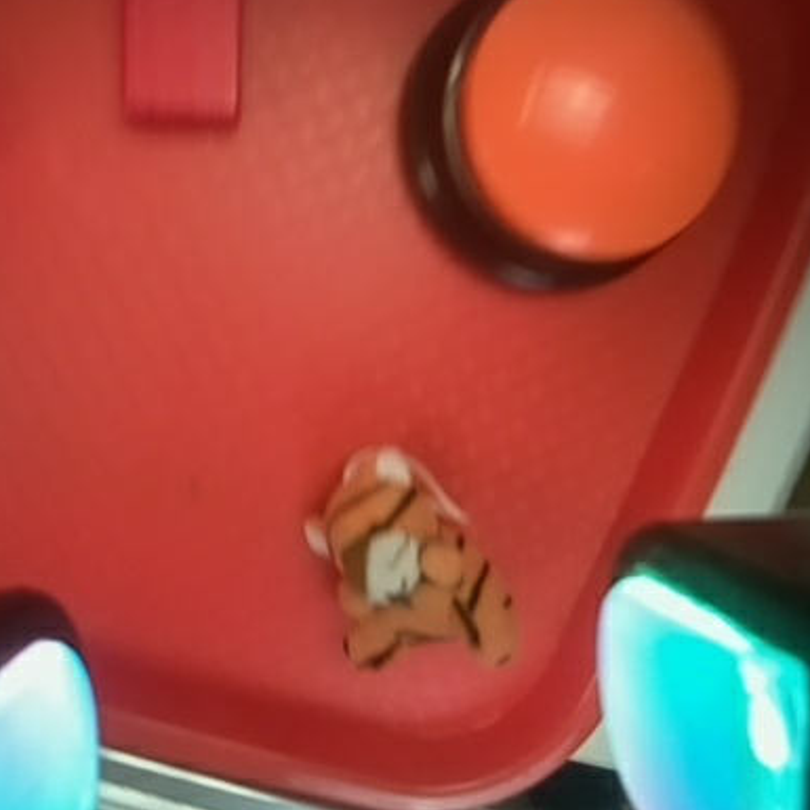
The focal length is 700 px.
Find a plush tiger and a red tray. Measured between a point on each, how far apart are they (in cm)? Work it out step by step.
Plush tiger: at (415, 585), depth ≈ 17.9 cm
Red tray: at (83, 375), depth ≈ 18.8 cm
Offset across the image ≈ 10.5 cm
Depth offset = 18.8 − 17.9 = 0.9 cm
Straight-line distance = √(offset across the image² + depth offset²) = √(10.5² + 0.9²) = 10.5 cm
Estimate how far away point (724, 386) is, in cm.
20.4
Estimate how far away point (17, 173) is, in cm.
17.7
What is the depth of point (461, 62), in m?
0.17
